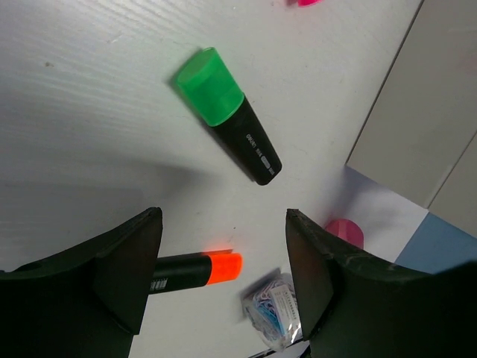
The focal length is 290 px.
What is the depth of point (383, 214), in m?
0.420
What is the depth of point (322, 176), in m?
0.276
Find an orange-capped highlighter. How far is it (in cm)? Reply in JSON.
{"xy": [201, 268], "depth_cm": 21.9}
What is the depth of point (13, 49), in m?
0.110
